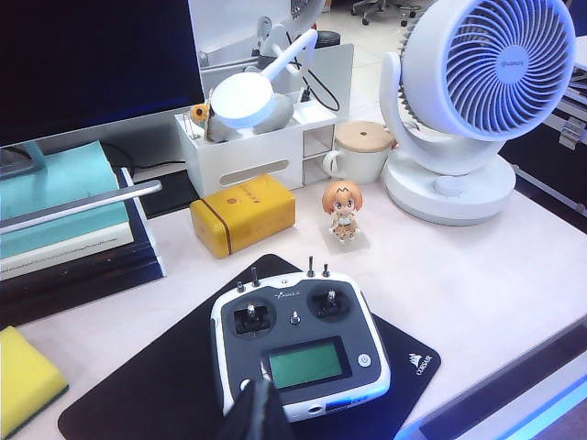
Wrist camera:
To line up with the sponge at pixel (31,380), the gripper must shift left.
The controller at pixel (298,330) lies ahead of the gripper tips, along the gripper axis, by 26 cm.
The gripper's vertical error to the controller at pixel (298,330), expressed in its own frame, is 23 cm down.
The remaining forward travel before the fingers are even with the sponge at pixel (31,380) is 22 cm.
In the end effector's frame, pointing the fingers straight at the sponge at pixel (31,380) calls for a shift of 26 cm left and 26 cm down.
